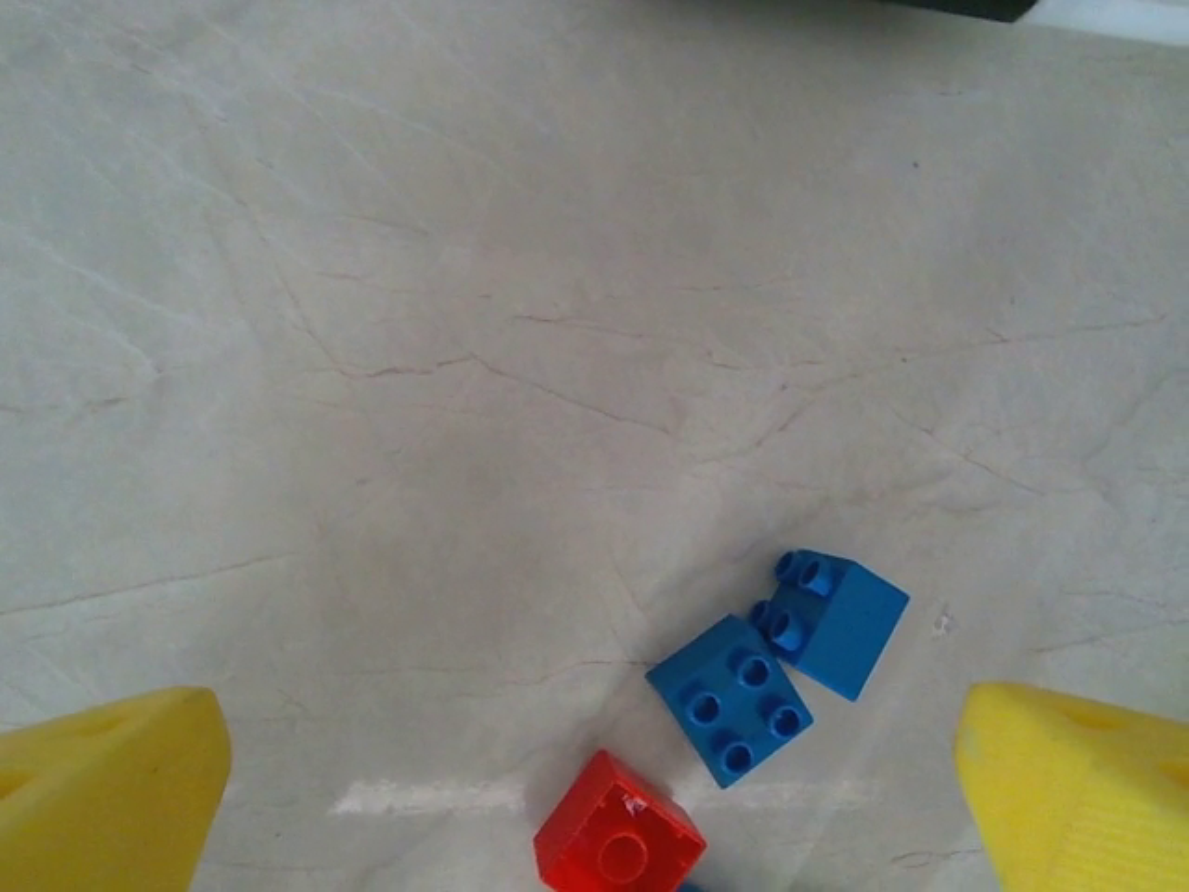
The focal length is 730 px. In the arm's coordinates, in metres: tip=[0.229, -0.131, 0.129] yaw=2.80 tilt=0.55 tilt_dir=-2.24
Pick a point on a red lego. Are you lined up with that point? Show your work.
Red lego: pixel (614, 837)
Where the gripper would land: (508, 601)
Gap right in the picture ≈ 0.024 m
Gap up in the picture ≈ -0.056 m
Picture right, in the arm's axes = (cos(yaw), sin(yaw)) = (cos(2.80), sin(2.80)) = (-0.942, 0.335)
Picture up, in the arm's axes = (-sin(yaw), cos(yaw)) = (-0.335, -0.942)
Move = gap right × picture right + gap up × picture up = 0.024 × (-0.942, 0.335) + (-0.056) × (-0.335, -0.942) = (-0.004, 0.061) m
New position = tip + move = (0.229, -0.131) + (-0.004, 0.061) = (0.225, -0.070) m
Distance to move = √((-0.004)² + 0.061²) = 0.061 m
Lined up (within 0.02 m)? 0.061 ≥ 0.02, so no
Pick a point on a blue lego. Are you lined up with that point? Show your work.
Blue lego: pixel (725, 688)
Where the gripper would land: (508, 601)
Gap right in the picture ≈ 0.055 m
Gap up in the picture ≈ -0.022 m
Picture right, in the arm's axes = (cos(yaw), sin(yaw)) = (cos(2.80), sin(2.80)) = (-0.942, 0.335)
Picture up, in the arm's axes = (-sin(yaw), cos(yaw)) = (-0.335, -0.942)
Move = gap right × picture right + gap up × picture up = 0.055 × (-0.942, 0.335) + (-0.022) × (-0.335, -0.942) = (-0.044, 0.039) m
New position = tip + move = (0.229, -0.131) + (-0.044, 0.039) = (0.185, -0.092) m
Distance to move = √((-0.044)² + 0.039²) = 0.059 m
Lined up (within 0.02 m)? 0.059 ≥ 0.02, so no
